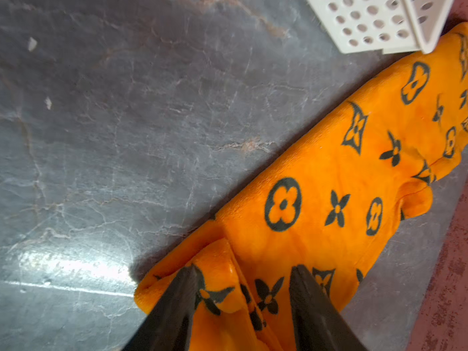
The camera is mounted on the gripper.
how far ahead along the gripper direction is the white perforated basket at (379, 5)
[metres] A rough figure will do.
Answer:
0.15
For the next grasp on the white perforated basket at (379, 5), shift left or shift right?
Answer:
right
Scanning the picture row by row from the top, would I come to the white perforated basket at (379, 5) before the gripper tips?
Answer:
yes
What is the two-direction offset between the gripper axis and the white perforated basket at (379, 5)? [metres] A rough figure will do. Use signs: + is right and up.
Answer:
(0.11, 0.10)
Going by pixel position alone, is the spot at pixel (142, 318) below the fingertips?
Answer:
yes
